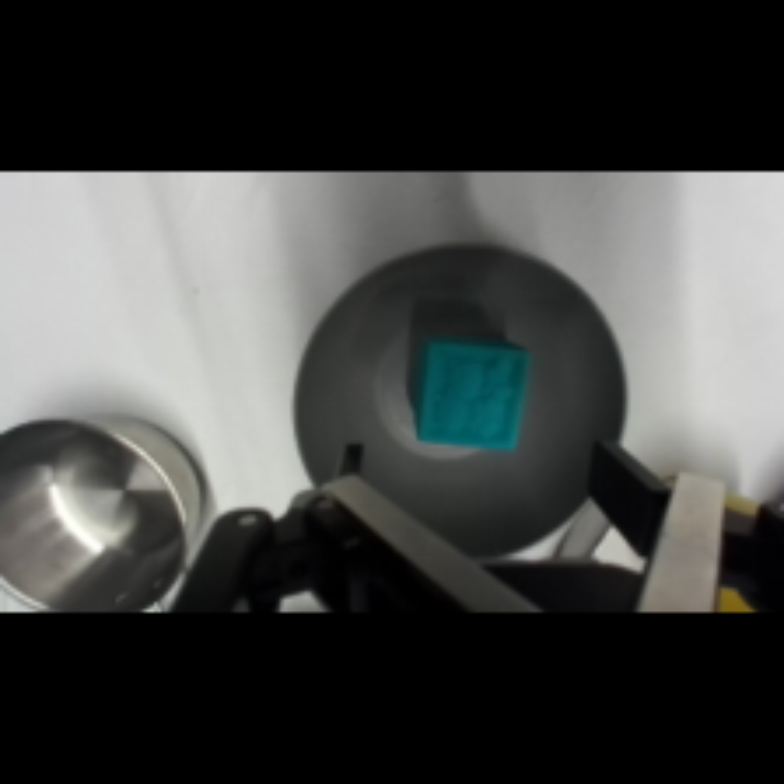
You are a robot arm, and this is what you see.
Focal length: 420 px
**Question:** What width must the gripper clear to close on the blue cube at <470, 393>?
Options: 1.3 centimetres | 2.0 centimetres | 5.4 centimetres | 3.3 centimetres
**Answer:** 5.4 centimetres

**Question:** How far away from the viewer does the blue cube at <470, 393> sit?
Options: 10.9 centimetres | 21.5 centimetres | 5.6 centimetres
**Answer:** 21.5 centimetres

